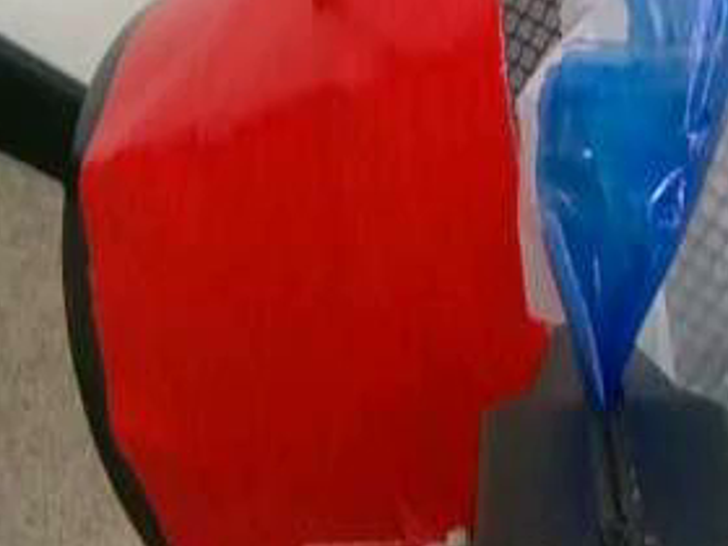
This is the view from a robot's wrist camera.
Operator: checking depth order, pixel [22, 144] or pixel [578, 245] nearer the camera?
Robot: I'd say pixel [578, 245].
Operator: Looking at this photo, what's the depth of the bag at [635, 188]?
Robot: I'd estimate 10.8 centimetres.
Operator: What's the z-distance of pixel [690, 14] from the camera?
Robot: Depth: 10.6 centimetres.
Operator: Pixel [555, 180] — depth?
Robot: Maybe 11.3 centimetres.
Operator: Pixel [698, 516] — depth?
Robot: Looks like 9.5 centimetres.
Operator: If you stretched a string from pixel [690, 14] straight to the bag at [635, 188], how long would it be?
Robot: I'd say 1.8 centimetres.
